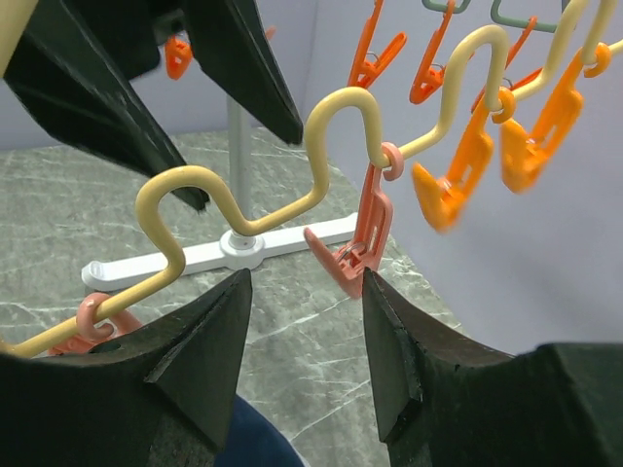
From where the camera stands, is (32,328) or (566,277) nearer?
(566,277)

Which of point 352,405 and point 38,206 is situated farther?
point 38,206

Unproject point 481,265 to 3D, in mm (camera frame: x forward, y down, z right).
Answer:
(445, 39, 190)

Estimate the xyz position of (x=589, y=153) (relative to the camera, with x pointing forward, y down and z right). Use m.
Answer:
(0.321, -0.067, 0.230)

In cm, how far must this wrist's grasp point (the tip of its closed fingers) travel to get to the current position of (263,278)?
35.7

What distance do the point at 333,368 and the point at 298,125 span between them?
0.33m

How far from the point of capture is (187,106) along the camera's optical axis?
0.72 meters

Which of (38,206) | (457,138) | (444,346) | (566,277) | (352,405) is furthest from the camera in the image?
(38,206)

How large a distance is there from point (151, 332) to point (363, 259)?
8.8 cm

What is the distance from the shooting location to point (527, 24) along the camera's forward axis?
1.151 feet

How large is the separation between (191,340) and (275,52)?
0.75 m

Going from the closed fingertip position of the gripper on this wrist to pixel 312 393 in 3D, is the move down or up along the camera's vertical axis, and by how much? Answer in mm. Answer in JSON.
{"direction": "down", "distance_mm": 149}

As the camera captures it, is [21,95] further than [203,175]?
Yes

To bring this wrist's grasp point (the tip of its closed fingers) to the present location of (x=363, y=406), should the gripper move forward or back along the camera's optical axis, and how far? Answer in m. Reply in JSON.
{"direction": "forward", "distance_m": 0.241}

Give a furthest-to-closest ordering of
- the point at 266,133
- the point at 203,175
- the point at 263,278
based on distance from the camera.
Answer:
the point at 266,133, the point at 263,278, the point at 203,175

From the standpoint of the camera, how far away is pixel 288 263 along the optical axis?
0.52m

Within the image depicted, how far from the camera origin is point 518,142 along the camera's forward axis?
0.531ft

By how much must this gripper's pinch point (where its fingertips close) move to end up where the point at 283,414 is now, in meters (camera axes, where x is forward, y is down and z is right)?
(0.224, 0.162, -0.029)

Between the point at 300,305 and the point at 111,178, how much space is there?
1.249 feet

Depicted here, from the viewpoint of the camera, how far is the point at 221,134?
29.55 inches

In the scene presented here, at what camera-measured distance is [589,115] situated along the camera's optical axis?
316 mm

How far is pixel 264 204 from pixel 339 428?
0.35m

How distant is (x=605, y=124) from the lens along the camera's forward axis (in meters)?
0.31

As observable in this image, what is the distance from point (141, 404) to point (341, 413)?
36.1cm

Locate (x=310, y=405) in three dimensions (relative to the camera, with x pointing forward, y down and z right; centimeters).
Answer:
(38.4, 17.5, -0.9)

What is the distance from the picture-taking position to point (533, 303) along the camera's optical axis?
38.9 centimetres

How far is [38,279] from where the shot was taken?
1.477 feet
